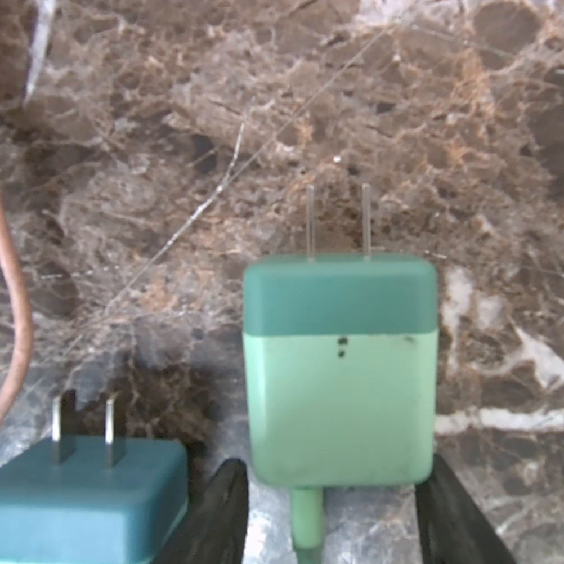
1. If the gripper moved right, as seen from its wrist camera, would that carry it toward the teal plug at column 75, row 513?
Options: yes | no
no
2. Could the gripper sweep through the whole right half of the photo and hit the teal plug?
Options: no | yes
no
